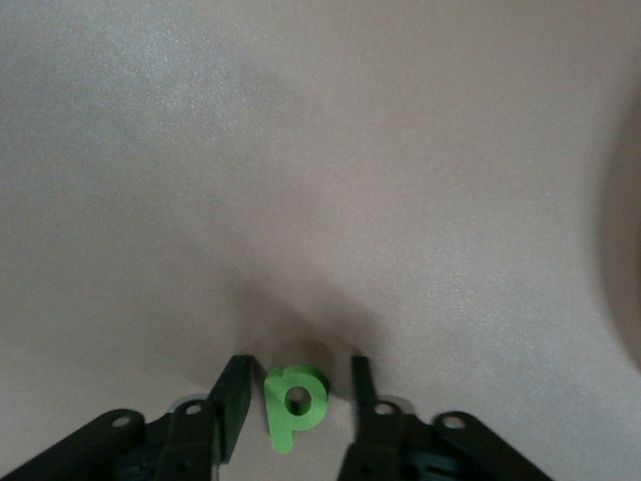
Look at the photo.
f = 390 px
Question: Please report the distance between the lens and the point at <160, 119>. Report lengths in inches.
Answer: 5.7 inches

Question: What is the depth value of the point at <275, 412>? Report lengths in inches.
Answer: 5.9 inches

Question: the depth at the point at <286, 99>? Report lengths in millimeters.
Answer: 145 millimeters

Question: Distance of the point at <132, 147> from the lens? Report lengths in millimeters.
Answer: 146 millimeters

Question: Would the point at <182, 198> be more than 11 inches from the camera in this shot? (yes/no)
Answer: no

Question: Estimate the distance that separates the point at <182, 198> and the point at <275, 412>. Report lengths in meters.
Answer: 0.089 meters

